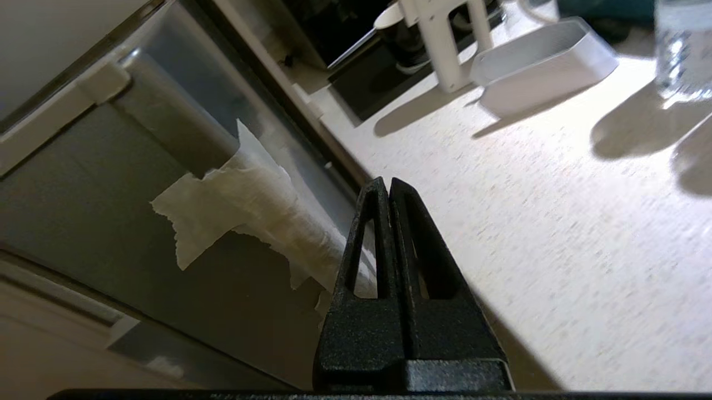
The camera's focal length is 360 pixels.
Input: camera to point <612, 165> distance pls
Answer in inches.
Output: Close to 14.1 inches.
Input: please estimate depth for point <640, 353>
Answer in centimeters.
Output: It's roughly 25.5 centimeters from the lens.
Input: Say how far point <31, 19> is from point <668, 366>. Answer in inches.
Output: Around 29.8 inches.
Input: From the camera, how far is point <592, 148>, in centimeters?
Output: About 38.2 centimeters.
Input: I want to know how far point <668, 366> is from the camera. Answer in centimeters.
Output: It's roughly 24.3 centimeters from the lens.
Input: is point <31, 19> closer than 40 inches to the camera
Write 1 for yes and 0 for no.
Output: 1
